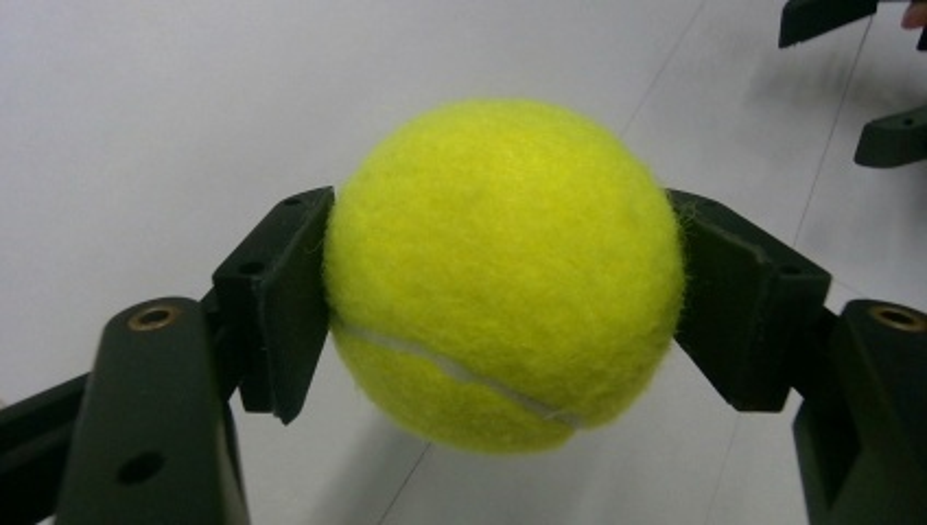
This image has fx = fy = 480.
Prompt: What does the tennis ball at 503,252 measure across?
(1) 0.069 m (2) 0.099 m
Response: (1) 0.069 m

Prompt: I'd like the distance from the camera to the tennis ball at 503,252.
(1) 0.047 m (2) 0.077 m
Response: (2) 0.077 m

